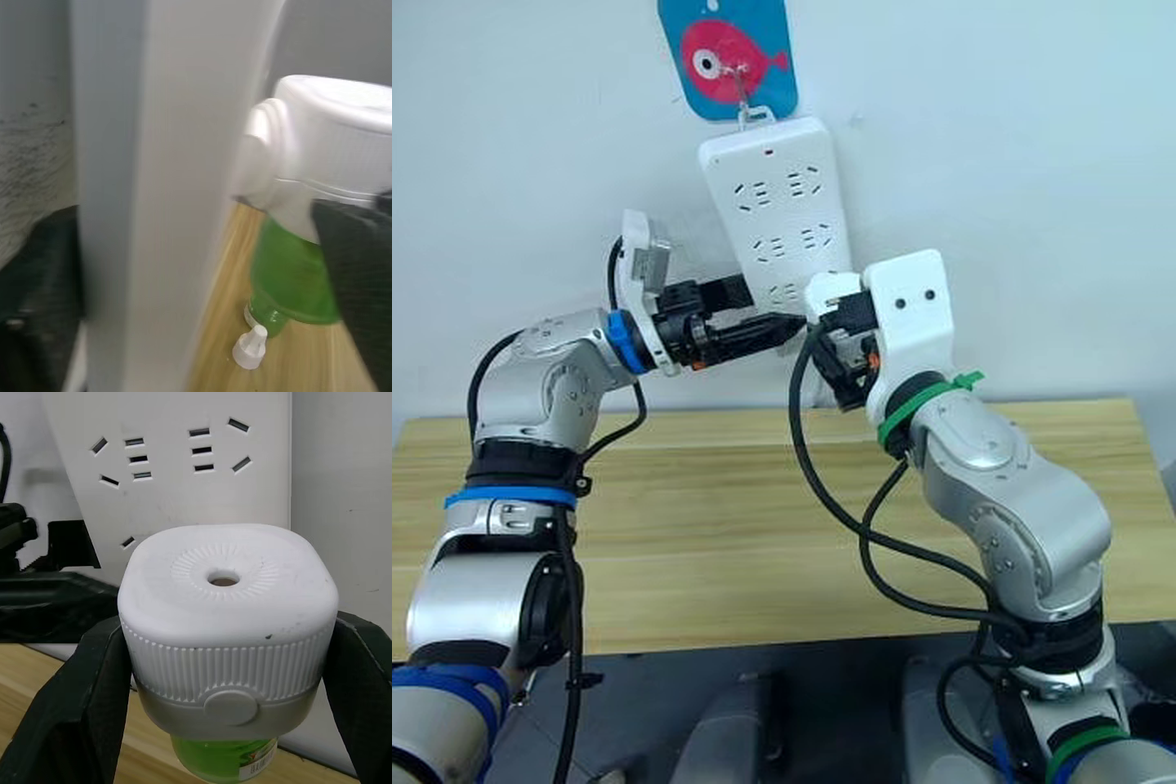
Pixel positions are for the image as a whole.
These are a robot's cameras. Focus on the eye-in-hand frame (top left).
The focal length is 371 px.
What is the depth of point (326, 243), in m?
0.086
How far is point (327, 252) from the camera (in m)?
0.085
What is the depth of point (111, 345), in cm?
8.2
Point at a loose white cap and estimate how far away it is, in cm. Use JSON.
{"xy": [251, 346], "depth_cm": 34.8}
